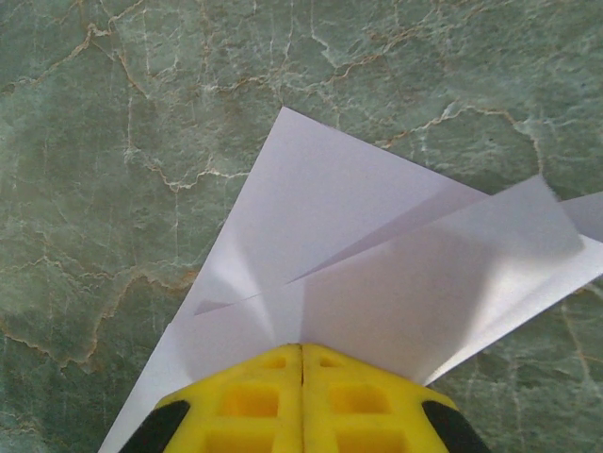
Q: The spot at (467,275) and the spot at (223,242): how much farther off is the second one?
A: 3 cm
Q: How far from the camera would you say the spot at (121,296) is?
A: 13 cm
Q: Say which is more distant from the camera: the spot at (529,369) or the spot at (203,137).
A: the spot at (203,137)
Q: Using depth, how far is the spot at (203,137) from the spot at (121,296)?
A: 6 cm
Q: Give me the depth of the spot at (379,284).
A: 9 cm
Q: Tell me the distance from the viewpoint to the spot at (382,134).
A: 9 cm
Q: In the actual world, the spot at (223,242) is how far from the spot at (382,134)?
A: 5 cm
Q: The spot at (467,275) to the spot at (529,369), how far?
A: 2 cm
